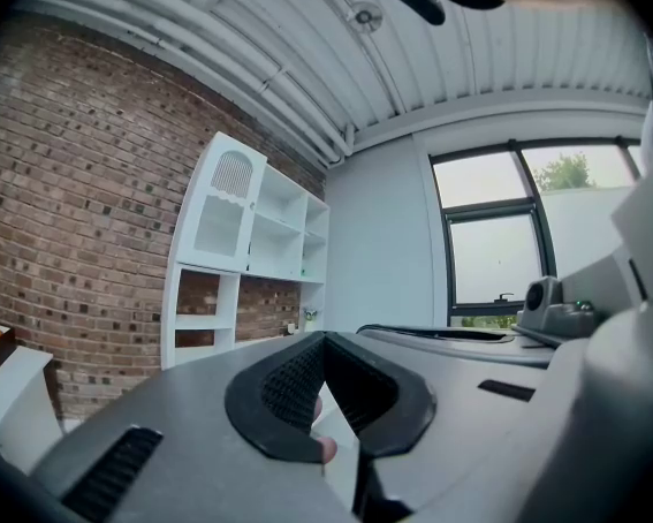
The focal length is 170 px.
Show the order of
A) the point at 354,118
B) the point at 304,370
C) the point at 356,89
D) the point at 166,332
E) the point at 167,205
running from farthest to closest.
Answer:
1. the point at 354,118
2. the point at 356,89
3. the point at 167,205
4. the point at 166,332
5. the point at 304,370

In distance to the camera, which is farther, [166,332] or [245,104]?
[245,104]

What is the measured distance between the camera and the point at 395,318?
1.241m

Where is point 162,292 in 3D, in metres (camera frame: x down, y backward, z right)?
(0.173, -0.683, -0.830)

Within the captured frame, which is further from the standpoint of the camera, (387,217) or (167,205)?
(387,217)

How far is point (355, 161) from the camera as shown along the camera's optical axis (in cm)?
174.4

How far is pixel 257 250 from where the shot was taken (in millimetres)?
1109

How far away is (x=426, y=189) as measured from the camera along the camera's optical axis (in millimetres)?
1267

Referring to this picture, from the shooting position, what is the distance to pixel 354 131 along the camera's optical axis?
1579mm

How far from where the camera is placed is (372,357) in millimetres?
78

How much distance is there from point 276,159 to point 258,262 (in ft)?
3.051

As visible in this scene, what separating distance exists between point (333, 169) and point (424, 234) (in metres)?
1.294

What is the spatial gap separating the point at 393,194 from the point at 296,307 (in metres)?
1.315

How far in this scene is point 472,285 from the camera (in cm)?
120.5

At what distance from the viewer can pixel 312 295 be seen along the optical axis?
4.486ft

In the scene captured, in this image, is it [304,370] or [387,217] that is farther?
[387,217]

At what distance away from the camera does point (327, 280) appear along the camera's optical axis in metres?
1.631

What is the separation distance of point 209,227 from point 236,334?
0.732 metres

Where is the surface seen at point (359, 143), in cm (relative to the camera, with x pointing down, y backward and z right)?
(-124.9, -159.5, 36.6)

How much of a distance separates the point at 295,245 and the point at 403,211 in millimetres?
938

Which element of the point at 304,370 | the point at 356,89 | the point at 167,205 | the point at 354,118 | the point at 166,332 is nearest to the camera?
the point at 304,370

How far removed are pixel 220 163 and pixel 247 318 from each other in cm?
95.5

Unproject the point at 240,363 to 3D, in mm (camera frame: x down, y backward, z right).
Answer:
(47, -69, -39)
